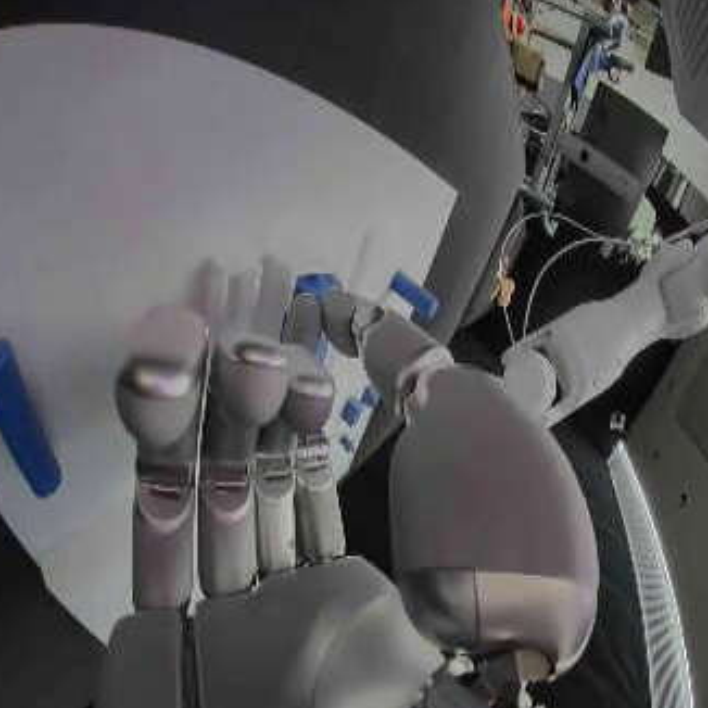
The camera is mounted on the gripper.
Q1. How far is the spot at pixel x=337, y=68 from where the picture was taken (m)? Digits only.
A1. 0.117

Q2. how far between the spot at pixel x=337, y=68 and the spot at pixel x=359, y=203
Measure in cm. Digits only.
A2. 7.0

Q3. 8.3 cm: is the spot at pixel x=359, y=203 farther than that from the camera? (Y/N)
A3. Y

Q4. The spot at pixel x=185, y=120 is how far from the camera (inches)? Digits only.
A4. 3.1

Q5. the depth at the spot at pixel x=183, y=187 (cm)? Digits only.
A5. 9.1

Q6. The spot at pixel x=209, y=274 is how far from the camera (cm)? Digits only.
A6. 11.8

